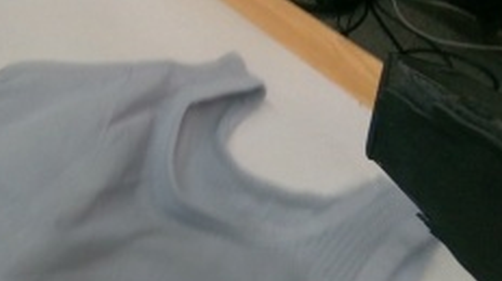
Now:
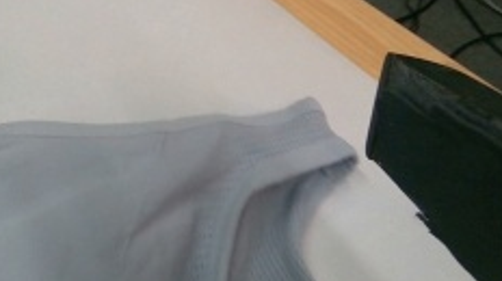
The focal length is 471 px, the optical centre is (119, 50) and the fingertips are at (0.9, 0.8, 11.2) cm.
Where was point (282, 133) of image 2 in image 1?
[212, 73]
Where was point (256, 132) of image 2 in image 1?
[194, 72]
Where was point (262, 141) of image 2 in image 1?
[198, 76]
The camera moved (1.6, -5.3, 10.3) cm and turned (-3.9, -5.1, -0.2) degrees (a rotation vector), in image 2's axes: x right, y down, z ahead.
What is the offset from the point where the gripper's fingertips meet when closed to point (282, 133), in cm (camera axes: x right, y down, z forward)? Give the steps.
In image 1: (212, 73)
Lens distortion: small
With the camera's turn undone = (212, 73) rotated by (3.9, 5.1, 0.2) degrees = (256, 41)
Disparity in y = 41 - 133 = -92 px
Pixels from centre = 41 - 50 = -9 px
Depth = (focal length · move down - pixels from centre · move ahead) / disparity = (471 · (-5.3) - (-9) · 10.3) / (-92) = (-2496.3 - (-92.7)) / (-92) = -2403.6 / (-92) = 26.1 cm
Right of the camera = (x - centre x) · depth / focal length = (282 - 119) · 26.1 / 471 = 9.0 cm
Down from the camera = (y - centre y) · depth / focal length = (133 - 50) · 26.1 / 471 = 4.6 cm
From the fingertips = (right, down, depth) - fingertips = (9.0, 4.6, 26.1) - (0.9, 0.8, 11.2) = (8.1, 3.8, 14.9) cm
Would closing now pinch that exact spot? no
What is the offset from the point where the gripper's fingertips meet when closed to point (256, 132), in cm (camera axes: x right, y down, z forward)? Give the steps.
In image 1: (194, 72)
Lens distortion: small
With the camera's turn undone = (194, 72) rotated by (3.9, 5.1, 0.2) degrees = (238, 40)
Disparity in y = 40 - 132 = -92 px
Pixels from centre = 40 - 50 = -10 px
Depth = (focal length · move down - pixels from centre · move ahead) / disparity = (471 · (-5.3) - (-10) · 10.3) / (-92) = (-2496.3 - (-103)) / (-92) = -2393.3 / (-92) = 26.0 cm
Right of the camera = (x - centre x) · depth / focal length = (256 - 119) · 26.0 / 471 = 7.6 cm
Down from the camera = (y - centre y) · depth / focal length = (132 - 50) · 26.0 / 471 = 4.5 cm
From the fingertips = (right, down, depth) - fingertips = (7.6, 4.5, 26.0) - (0.9, 0.8, 11.2) = (6.7, 3.7, 14.8) cm
Would closing now pinch that exact spot? no
